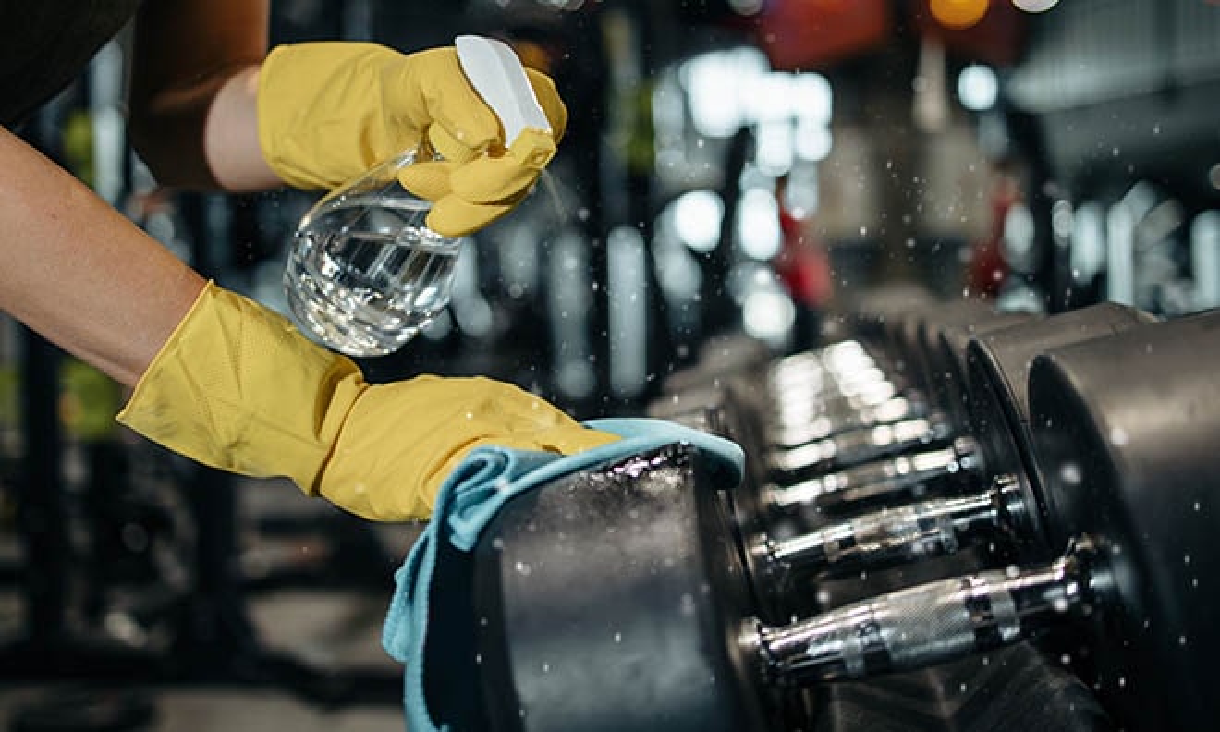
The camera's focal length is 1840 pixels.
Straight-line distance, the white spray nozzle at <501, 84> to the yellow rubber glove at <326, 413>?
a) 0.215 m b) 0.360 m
a
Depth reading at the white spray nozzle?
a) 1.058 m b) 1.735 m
a
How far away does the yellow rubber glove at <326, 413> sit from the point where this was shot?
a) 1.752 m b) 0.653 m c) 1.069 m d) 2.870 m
c
